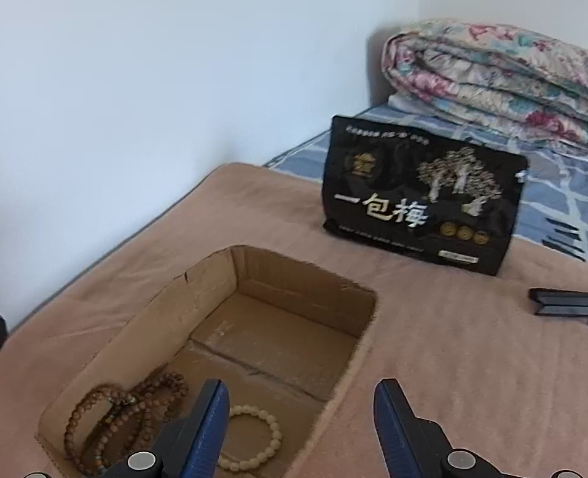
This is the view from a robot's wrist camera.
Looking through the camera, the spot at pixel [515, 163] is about thirty-six centimetres away.
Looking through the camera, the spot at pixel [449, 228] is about forty-one centimetres away.
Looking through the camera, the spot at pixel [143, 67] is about forty-five centimetres away.
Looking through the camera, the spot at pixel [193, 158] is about fifty-nine centimetres away.
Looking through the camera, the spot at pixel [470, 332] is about thirty-four centimetres away.
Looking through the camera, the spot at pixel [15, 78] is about thirty centimetres away.
